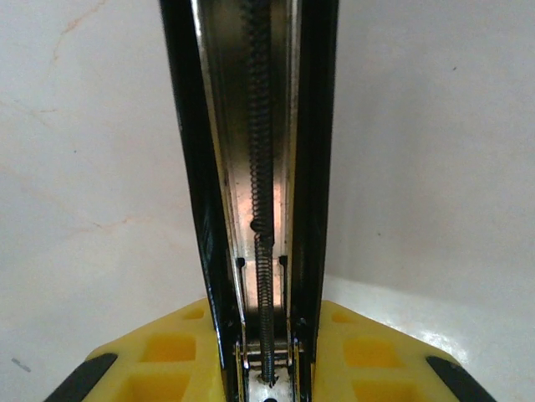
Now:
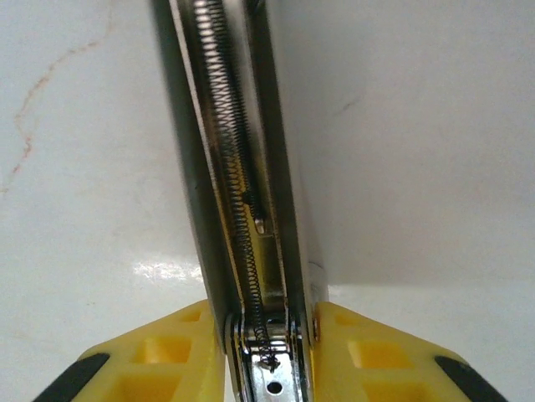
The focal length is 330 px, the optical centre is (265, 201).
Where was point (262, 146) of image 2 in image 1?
moved
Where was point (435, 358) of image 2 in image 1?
on the gripper
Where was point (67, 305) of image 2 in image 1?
out of view
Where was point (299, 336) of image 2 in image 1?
moved
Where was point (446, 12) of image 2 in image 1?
out of view
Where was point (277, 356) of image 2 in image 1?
moved
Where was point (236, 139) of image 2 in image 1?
moved
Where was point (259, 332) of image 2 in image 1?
moved
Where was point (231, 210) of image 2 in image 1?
moved
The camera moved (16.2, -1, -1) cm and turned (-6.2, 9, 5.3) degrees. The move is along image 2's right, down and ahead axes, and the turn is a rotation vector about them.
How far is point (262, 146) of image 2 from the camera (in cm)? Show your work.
Match in image 1: it moved, so can't triangulate
Estimated depth ≈ 7.2 cm
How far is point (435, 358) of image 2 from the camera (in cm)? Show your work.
Match in image 1: it moves with the camera, so can't triangulate
Estimated depth ≈ 6.2 cm
